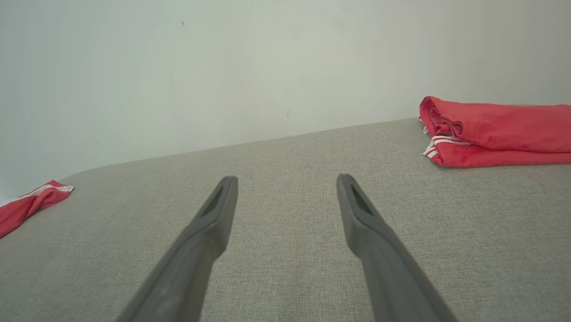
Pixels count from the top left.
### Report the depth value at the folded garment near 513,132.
approximately 258 mm

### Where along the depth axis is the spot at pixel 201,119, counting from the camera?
approximately 673 mm

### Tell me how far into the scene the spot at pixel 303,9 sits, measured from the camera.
approximately 525 mm

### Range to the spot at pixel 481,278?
approximately 160 mm

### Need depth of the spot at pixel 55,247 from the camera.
approximately 310 mm

